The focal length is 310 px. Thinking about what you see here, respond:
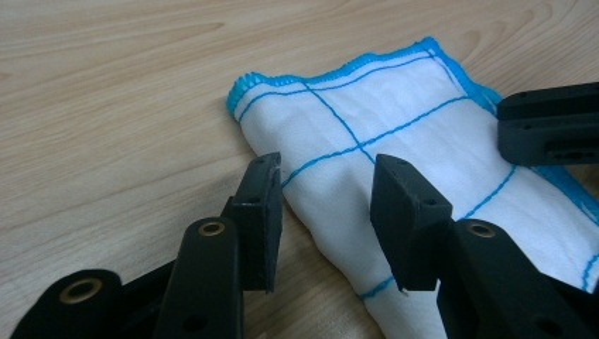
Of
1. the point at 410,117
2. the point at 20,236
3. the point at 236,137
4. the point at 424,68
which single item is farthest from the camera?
the point at 424,68

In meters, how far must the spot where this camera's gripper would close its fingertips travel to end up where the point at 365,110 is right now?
0.048

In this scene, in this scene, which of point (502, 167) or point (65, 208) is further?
point (502, 167)

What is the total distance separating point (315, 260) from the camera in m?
0.108

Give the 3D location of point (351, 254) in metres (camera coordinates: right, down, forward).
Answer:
(0.015, 0.026, 0.092)

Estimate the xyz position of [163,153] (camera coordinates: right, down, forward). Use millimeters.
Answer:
(-52, -6, 117)

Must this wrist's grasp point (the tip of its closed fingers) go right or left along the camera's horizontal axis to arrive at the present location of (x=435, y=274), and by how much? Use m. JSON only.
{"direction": "right", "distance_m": 0.023}

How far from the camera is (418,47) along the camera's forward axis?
0.180 meters

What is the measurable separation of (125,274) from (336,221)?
6.8 cm

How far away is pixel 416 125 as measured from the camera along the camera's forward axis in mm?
147

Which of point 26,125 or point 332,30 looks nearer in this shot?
point 26,125

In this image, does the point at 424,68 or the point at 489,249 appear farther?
the point at 424,68

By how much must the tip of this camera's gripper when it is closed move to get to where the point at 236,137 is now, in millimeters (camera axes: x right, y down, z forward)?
(-35, -21, 12)

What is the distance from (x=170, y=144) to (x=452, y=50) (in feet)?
0.599

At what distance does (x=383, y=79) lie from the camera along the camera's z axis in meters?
0.161

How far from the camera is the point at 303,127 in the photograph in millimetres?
115

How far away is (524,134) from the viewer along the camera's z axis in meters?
0.129

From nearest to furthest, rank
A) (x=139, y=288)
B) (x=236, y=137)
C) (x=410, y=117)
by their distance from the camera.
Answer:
(x=139, y=288)
(x=236, y=137)
(x=410, y=117)

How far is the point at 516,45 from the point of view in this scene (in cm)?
21.9

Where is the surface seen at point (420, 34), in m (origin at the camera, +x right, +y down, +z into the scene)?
(0.078, -0.087, 0.197)

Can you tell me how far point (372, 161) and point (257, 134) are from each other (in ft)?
0.146

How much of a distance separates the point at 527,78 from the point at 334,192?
0.185 metres

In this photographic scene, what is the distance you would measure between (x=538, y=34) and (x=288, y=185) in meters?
0.257

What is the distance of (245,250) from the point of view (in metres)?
0.073

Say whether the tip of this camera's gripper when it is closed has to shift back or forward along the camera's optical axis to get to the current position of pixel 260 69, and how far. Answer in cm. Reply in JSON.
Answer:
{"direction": "forward", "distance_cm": 3.7}

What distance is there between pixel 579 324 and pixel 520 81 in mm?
201

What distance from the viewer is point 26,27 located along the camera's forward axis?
131 millimetres
